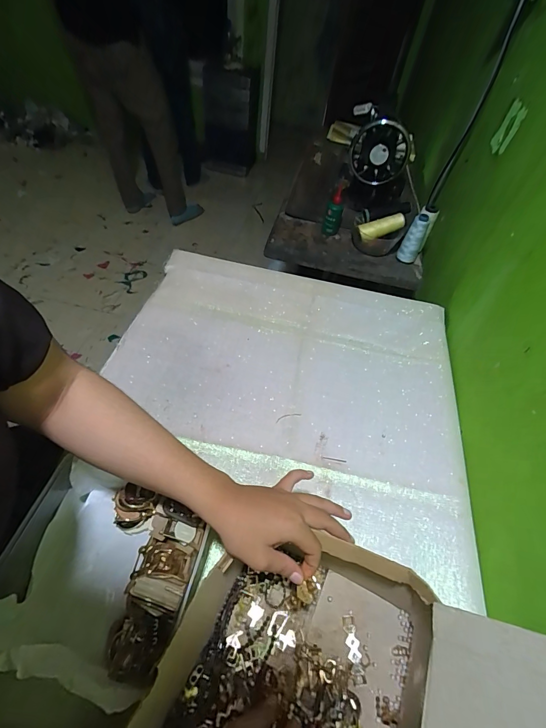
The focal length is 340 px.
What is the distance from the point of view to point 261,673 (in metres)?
0.353

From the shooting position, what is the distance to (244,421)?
0.540m

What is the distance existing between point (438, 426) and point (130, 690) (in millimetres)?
508

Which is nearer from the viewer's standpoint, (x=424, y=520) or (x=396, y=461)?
(x=424, y=520)

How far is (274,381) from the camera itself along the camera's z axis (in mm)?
596

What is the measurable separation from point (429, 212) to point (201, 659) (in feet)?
2.863

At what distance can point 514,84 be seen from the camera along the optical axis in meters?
0.627

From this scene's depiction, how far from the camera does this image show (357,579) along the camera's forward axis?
40.1 centimetres

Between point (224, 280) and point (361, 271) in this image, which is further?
point (361, 271)

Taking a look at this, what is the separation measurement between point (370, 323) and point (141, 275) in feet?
4.814

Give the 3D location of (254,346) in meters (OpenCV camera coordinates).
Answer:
(-0.034, -0.033, 0.640)

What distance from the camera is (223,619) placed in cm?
37.2

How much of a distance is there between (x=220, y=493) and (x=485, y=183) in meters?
0.804

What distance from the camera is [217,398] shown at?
21.97 inches

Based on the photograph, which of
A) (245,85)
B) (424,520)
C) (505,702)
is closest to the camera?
(505,702)

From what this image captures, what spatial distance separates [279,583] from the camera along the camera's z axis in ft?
1.321

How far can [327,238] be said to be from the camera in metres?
0.870

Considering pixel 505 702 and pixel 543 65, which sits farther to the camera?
pixel 543 65

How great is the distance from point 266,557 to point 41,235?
222.6cm

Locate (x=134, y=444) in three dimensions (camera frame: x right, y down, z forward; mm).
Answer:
(-131, 76, 323)

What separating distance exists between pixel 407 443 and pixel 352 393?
11.8cm

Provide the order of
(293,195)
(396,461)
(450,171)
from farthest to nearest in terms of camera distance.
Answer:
(293,195) > (450,171) > (396,461)

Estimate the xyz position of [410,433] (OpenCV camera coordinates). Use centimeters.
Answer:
(22.1, 11.2, 54.9)
